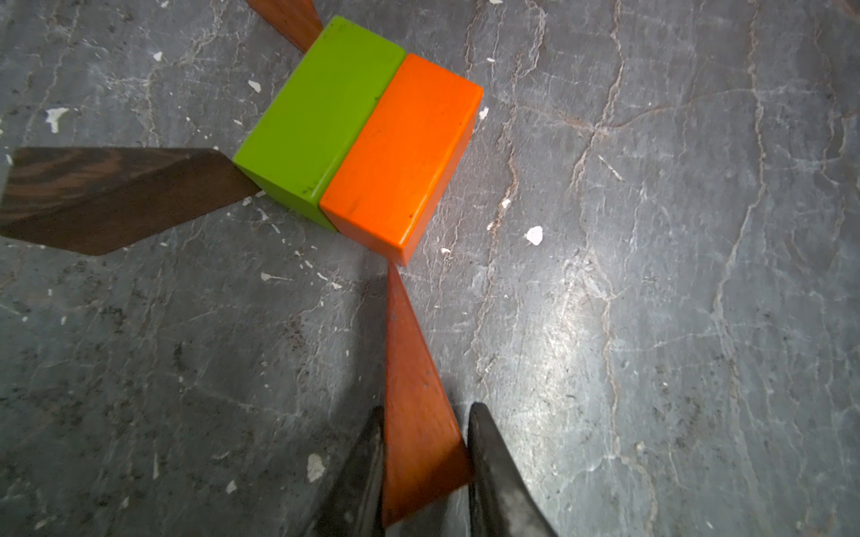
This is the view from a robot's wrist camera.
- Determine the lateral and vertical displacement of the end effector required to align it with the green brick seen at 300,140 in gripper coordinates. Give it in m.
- 0.040 metres left; 0.076 metres up
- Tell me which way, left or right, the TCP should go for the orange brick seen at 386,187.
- Left
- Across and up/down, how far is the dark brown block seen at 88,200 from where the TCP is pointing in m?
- 0.102 metres left; 0.061 metres up
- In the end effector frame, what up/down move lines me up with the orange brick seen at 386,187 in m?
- 0.064 metres up
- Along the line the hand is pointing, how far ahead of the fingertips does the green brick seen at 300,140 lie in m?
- Roughly 0.037 metres
